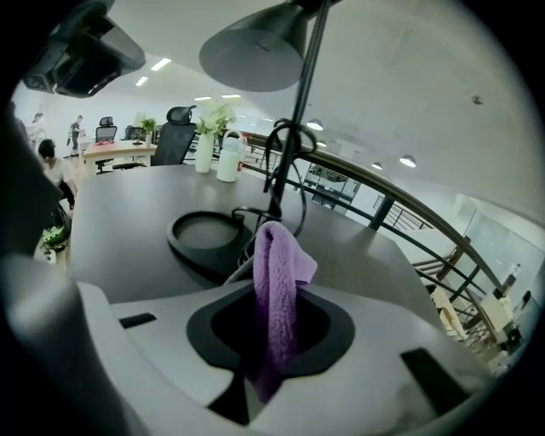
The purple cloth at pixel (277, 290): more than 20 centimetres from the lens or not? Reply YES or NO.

NO

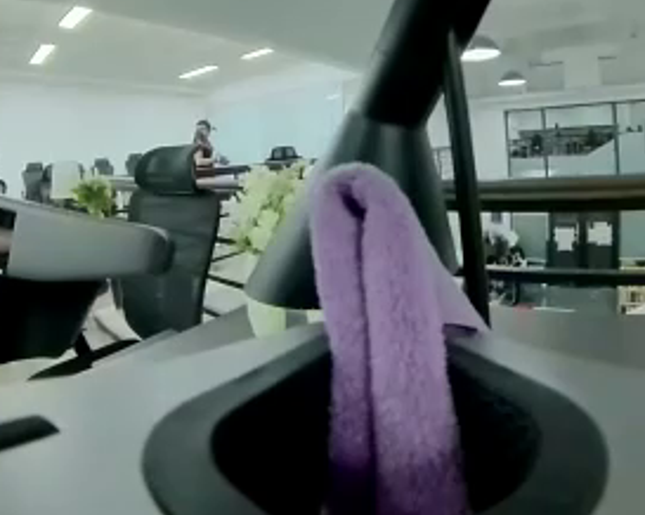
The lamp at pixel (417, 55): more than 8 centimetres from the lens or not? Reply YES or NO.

YES

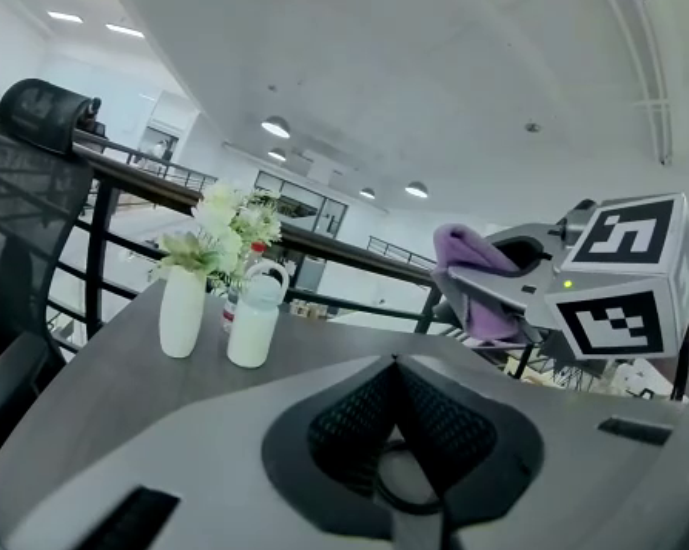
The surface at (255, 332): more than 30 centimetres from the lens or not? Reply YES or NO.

YES

